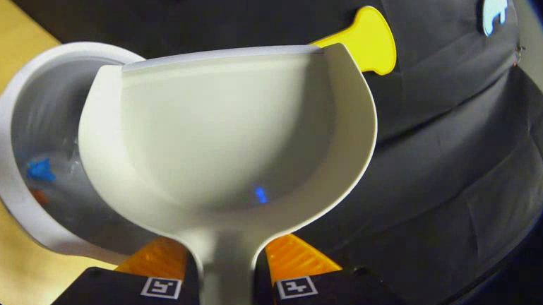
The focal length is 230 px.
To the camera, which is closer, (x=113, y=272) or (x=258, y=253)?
(x=113, y=272)

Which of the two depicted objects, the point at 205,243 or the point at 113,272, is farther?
the point at 205,243

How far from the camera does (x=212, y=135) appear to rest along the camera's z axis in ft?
0.50

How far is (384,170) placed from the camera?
0.48 meters

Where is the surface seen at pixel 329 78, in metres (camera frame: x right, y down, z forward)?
(0.048, -0.064, 0.167)

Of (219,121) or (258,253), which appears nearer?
(258,253)

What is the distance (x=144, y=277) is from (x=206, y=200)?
78 millimetres

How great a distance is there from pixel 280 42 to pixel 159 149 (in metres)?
0.21

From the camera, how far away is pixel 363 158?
11.8 cm

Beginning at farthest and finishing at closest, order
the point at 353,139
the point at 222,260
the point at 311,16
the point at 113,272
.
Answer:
the point at 311,16, the point at 353,139, the point at 222,260, the point at 113,272

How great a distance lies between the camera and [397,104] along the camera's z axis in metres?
0.35

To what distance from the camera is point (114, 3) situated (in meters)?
0.17

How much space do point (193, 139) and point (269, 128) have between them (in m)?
0.05

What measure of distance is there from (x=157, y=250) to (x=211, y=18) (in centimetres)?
27.3

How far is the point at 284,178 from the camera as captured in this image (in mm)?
149

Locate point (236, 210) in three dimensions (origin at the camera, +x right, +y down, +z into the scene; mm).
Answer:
(-21, 43, 140)

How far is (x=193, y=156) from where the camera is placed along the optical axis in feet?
0.48

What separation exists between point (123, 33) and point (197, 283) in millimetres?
322

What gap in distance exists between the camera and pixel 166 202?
0.449ft

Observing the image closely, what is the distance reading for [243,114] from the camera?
0.16 meters

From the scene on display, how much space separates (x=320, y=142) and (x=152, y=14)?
0.26m

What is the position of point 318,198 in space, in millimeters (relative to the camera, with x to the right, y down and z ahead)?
(27, 30, 126)

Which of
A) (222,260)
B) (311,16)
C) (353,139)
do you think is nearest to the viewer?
(222,260)
